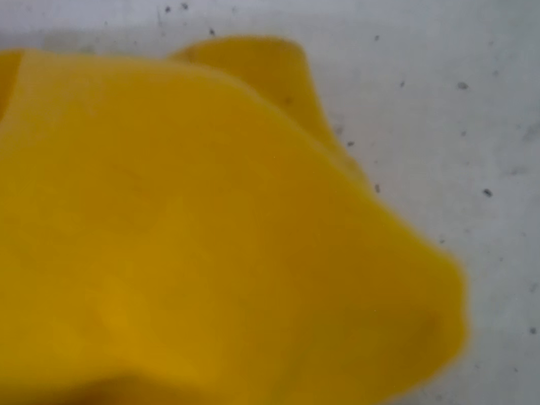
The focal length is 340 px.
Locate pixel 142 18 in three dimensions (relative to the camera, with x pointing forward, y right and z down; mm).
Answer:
(105, -37, -48)

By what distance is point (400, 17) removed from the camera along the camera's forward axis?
0.10m

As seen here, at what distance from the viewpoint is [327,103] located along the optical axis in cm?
10.0

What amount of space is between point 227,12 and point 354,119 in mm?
45

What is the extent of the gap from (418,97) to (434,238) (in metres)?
0.04

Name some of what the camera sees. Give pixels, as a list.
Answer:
- yellow cloth (119,279)

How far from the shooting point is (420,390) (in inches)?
3.60

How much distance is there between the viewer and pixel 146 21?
105mm

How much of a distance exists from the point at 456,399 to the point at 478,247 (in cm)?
4.0

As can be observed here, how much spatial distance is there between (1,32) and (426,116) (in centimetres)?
12.6

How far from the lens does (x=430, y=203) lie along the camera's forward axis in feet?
0.31

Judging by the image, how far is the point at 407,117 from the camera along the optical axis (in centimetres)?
9.8

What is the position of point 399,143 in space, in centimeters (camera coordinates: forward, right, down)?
(9.8, 3.5, -1.4)

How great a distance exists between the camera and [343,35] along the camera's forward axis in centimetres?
10.1

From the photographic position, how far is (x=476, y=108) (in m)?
0.10
